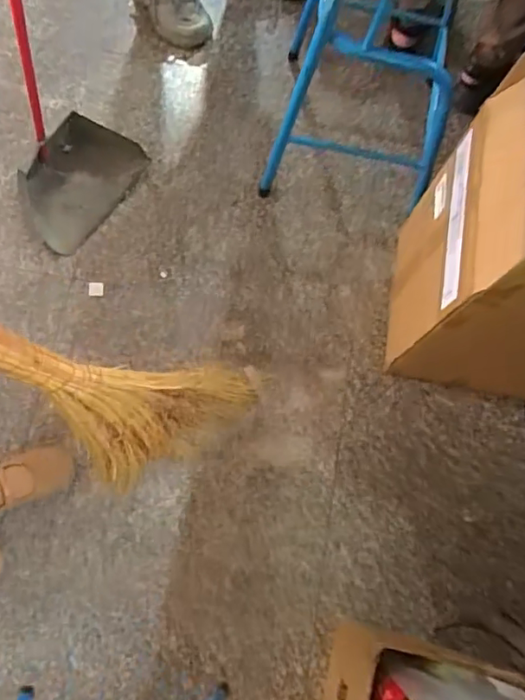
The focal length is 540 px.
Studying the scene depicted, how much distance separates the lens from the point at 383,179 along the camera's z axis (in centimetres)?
125.3

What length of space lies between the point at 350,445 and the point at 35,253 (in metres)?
0.760

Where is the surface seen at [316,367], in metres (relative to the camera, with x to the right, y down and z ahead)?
(0.102, 0.039, 1.105)

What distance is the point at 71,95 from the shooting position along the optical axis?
1.238 m

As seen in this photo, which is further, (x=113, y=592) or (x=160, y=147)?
(x=160, y=147)

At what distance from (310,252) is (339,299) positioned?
4.60 inches

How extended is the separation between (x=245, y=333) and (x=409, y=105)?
26.44 inches

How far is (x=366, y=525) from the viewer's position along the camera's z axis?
3.367 ft

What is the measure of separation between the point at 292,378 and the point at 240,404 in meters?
0.254

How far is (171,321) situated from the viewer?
1111 mm

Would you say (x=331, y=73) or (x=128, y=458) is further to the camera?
(x=331, y=73)

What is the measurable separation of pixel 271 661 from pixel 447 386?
2.012ft

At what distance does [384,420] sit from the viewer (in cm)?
108.1

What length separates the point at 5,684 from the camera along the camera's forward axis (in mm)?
857

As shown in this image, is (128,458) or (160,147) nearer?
(128,458)

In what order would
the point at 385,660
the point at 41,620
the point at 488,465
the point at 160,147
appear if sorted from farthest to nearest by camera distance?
the point at 160,147 → the point at 488,465 → the point at 41,620 → the point at 385,660

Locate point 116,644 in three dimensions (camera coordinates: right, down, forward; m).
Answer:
(-0.259, 0.518, 0.895)

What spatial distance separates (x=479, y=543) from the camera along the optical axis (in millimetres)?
1033

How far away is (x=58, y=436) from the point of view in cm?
99.0

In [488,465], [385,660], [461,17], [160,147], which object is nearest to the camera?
[385,660]

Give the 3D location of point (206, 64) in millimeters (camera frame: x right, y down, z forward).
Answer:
(-141, -665, 1284)

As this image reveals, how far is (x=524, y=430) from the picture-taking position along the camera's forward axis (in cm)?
111.8

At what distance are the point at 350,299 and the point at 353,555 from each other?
1.677ft
